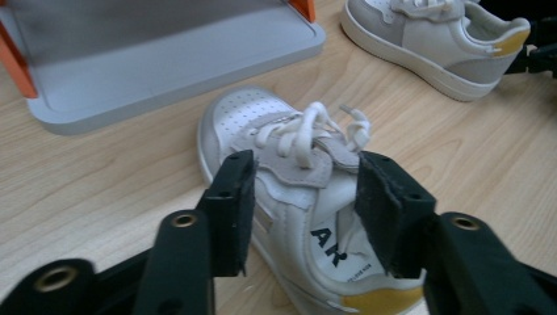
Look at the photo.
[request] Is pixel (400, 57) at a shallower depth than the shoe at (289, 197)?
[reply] no
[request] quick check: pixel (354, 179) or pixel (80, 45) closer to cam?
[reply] pixel (354, 179)
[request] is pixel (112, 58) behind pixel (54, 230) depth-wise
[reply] yes
